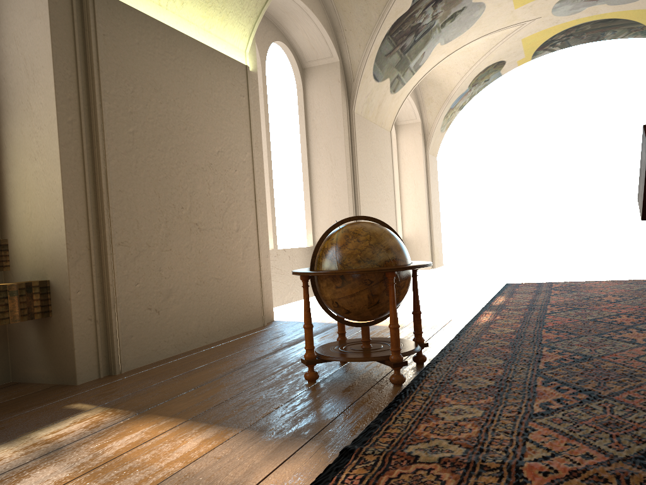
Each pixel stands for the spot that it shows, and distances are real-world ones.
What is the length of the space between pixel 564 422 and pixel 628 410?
480mm

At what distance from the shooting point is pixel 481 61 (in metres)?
18.0

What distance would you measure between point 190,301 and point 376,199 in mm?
8071

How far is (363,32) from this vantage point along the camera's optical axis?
12159 millimetres

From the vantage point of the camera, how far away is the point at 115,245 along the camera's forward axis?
19.1 ft

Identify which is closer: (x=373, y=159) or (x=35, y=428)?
(x=35, y=428)

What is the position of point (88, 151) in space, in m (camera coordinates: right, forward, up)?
(-2.39, 5.68, 1.04)

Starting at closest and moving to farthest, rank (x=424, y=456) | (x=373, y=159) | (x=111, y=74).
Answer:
(x=424, y=456) < (x=111, y=74) < (x=373, y=159)

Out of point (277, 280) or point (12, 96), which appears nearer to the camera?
point (12, 96)

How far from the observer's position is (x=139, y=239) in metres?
6.17

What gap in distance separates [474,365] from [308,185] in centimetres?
842

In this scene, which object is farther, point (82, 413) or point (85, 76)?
point (85, 76)

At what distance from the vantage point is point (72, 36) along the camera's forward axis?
5568 millimetres

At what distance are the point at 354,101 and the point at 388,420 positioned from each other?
1025 centimetres

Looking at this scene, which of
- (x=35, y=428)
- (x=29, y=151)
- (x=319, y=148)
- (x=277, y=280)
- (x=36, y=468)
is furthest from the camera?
(x=319, y=148)

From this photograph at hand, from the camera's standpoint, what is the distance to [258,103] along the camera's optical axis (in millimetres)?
9009

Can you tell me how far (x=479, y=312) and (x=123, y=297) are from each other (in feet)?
16.6

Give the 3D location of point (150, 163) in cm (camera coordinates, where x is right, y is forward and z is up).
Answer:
(-198, 640, 103)

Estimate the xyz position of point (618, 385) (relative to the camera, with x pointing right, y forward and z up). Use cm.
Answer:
(218, 413, -97)

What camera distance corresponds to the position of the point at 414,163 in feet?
65.4

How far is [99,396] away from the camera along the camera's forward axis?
4.92 meters

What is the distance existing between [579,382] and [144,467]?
10.4 ft

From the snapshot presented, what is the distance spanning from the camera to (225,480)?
296 centimetres
